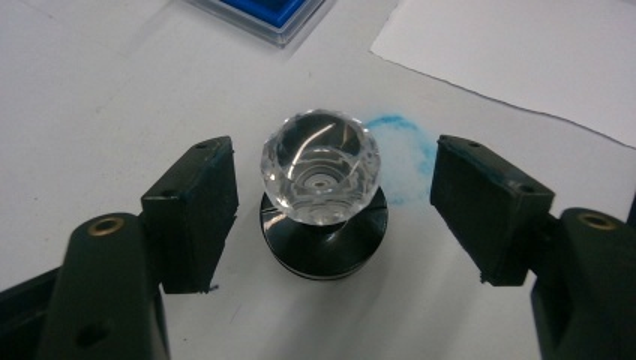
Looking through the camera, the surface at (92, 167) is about 173 millimeters away.
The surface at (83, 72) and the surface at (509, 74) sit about 253 millimeters from each other.
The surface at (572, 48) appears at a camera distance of 189 millimeters.
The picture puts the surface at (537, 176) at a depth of 162 millimeters.
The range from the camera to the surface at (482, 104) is 178 millimeters.
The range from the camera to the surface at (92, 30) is 210 millimeters.
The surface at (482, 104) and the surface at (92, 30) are 246 millimeters apart.
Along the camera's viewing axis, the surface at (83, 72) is 198 millimeters out.
